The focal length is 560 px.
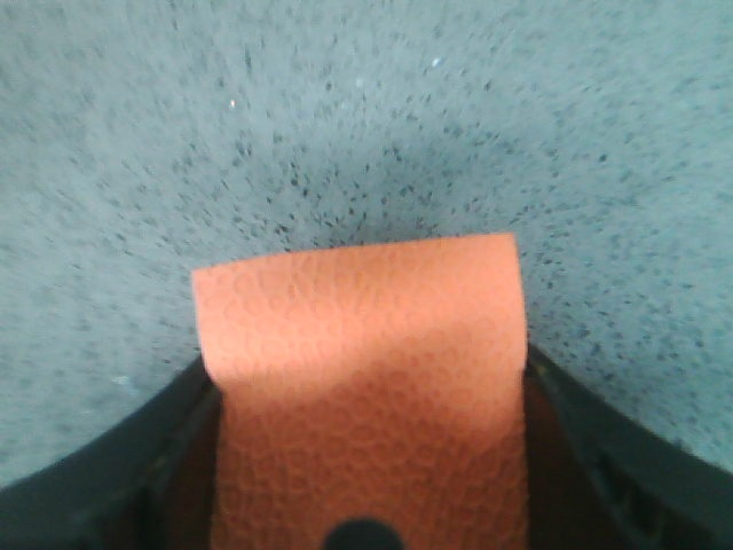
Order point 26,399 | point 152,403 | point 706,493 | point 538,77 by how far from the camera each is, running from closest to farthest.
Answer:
point 706,493 → point 152,403 → point 26,399 → point 538,77

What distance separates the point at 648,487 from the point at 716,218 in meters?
0.148

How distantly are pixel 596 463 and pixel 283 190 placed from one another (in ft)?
0.444

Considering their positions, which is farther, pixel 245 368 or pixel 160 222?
pixel 160 222

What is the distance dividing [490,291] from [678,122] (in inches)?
5.14

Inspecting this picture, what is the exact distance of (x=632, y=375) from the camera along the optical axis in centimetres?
17.4

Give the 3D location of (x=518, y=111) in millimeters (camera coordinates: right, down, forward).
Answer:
(52, -47, 194)

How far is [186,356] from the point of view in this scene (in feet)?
0.579

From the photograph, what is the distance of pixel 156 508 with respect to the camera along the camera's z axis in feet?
0.238

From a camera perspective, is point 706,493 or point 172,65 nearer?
point 706,493

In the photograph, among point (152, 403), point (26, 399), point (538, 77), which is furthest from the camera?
point (538, 77)

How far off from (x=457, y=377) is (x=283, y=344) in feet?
0.105

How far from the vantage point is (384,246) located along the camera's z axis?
10.6 cm

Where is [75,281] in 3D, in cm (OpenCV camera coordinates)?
(-9.4, 1.0, 18.1)

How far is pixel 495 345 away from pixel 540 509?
2.8cm

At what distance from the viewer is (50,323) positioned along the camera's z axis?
7.01 inches

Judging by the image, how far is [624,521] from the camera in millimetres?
70

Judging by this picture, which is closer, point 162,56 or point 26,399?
point 26,399

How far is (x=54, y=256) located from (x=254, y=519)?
0.127 metres

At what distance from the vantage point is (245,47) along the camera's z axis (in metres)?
0.199

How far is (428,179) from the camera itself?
0.189 meters

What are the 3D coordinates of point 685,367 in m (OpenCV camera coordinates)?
(0.098, 0.036, 0.174)

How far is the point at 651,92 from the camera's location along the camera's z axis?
0.195 m
